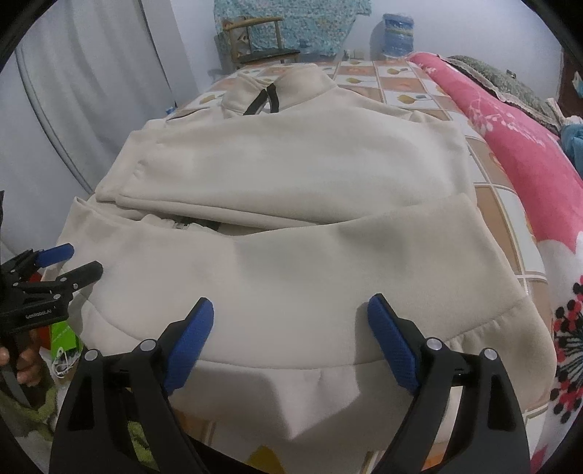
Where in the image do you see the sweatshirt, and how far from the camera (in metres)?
[310, 263], 0.131 metres

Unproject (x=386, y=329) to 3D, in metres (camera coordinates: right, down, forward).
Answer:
(0.043, 0.039, 0.086)

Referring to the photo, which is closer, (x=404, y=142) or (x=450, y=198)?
(x=450, y=198)

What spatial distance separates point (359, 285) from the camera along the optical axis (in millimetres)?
119

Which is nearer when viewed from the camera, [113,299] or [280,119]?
[113,299]

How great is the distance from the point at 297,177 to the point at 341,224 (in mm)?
61

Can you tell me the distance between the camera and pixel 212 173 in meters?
0.200

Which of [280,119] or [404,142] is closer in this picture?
[404,142]

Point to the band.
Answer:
[291,393]

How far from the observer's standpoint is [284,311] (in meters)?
0.122

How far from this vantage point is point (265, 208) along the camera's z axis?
0.493 ft

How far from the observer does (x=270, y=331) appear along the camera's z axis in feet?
0.383

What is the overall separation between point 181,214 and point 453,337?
0.207 metres

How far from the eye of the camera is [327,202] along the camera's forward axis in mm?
141

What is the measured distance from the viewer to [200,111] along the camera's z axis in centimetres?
31.5

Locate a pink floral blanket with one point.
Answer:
(528, 153)

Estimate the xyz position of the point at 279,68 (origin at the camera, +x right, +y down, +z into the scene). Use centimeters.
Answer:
(-2.7, -47.8, 48.9)

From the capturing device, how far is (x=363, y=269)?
0.120m

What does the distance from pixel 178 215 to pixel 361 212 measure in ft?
0.469

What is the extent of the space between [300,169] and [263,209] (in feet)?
0.176
